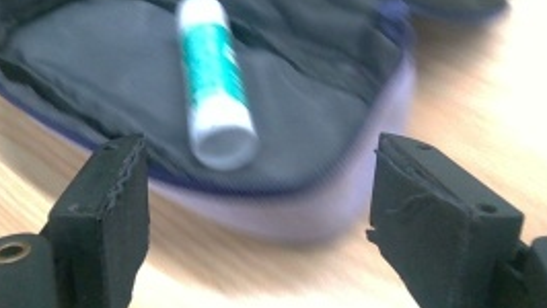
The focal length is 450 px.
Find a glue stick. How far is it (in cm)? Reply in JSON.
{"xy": [223, 136], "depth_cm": 17.1}
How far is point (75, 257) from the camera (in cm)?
6.8
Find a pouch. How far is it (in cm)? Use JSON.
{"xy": [68, 21], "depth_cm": 26.2}
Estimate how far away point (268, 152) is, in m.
0.19
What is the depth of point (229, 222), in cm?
17.7
